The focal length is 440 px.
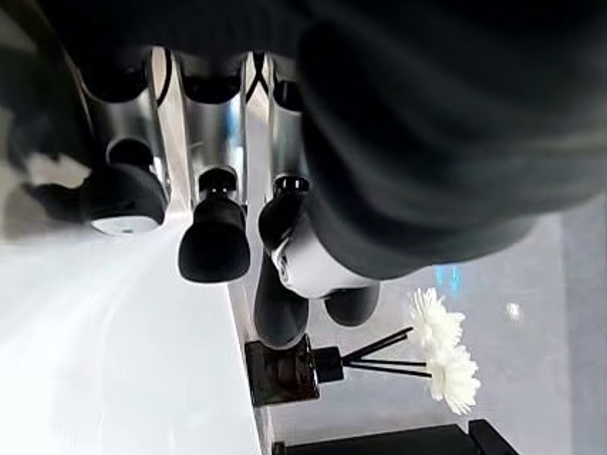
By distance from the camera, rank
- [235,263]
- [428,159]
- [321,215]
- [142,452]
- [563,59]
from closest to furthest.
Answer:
1. [563,59]
2. [428,159]
3. [321,215]
4. [142,452]
5. [235,263]

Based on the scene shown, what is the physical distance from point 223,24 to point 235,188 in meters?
0.090

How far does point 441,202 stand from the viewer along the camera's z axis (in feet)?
0.234

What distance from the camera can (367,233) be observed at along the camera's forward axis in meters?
0.087

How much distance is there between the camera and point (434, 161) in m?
0.066

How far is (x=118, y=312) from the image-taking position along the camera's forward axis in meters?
0.113

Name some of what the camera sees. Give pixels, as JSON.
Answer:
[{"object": "white basin", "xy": [3, 437]}, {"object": "vase", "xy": [286, 368]}]

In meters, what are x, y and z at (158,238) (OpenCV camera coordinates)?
(-0.048, 0.004, 0.146)

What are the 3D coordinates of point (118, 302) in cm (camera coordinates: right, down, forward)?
(-4.9, 1.9, 11.3)

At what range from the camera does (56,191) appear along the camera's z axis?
0.088 meters

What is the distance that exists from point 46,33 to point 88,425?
0.264 feet

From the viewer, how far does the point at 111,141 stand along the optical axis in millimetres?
98

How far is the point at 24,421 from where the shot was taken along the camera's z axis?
0.078 m

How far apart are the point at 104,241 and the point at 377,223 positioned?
0.213 ft

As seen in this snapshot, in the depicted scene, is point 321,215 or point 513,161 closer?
point 513,161

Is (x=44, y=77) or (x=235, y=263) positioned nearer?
(x=44, y=77)

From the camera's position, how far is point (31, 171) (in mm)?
83

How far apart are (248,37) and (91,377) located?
7.9 cm
